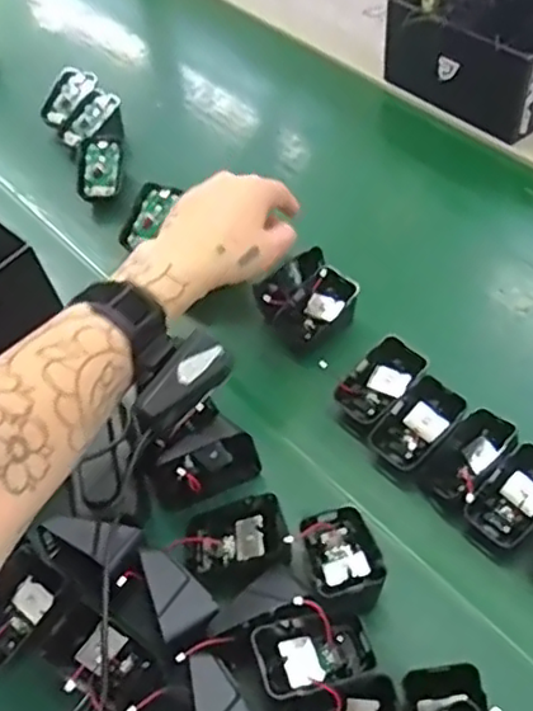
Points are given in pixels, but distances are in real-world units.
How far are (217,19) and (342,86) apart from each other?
250 mm

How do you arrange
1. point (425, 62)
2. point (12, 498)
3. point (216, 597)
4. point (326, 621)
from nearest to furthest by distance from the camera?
point (12, 498)
point (326, 621)
point (216, 597)
point (425, 62)

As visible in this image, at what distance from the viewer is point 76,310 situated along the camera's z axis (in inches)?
17.39

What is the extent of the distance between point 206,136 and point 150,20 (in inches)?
9.45

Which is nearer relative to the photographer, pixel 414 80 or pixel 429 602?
pixel 429 602

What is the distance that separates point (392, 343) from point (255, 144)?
1.029 meters

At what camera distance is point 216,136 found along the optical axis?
147.5cm

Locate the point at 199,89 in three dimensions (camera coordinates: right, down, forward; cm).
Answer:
(-11.8, -47.9, 140.2)

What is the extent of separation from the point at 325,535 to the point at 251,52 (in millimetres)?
1085

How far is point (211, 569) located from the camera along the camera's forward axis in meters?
0.468

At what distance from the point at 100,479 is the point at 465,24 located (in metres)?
0.568

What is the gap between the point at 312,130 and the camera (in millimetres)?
1468

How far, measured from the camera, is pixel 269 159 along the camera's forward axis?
59.51 inches

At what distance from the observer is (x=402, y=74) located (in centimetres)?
83.2

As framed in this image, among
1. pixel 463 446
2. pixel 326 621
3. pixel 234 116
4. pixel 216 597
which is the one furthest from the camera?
pixel 234 116

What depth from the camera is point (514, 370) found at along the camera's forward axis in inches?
22.53

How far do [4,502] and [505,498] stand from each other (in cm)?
31.5

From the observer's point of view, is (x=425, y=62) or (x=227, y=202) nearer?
(x=227, y=202)

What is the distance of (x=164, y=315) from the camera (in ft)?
1.521

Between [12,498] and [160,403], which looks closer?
[12,498]

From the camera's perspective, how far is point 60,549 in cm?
50.3

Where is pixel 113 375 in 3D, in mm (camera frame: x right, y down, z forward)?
(-86, 12, 425)

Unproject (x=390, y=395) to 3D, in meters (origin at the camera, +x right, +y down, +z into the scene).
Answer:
(0.093, 0.031, 0.545)
